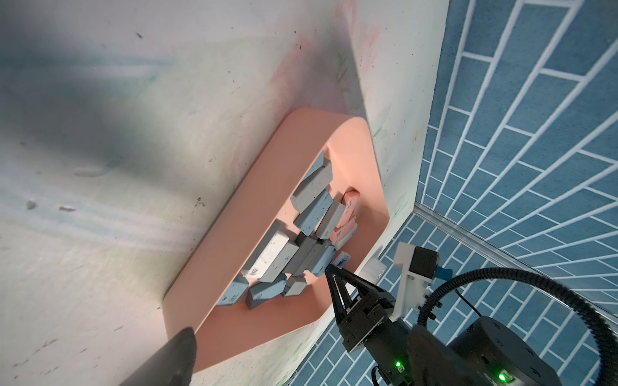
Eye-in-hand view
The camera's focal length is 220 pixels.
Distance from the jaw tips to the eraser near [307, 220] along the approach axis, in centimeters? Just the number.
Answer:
12
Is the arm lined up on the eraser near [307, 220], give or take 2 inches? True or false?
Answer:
True
